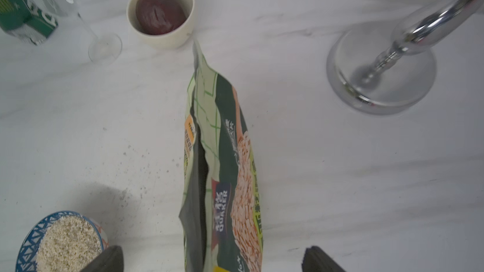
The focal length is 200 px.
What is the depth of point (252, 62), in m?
0.35
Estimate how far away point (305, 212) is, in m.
0.28
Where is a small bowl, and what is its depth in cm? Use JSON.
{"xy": [166, 41], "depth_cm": 32.4}
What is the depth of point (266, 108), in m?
0.33
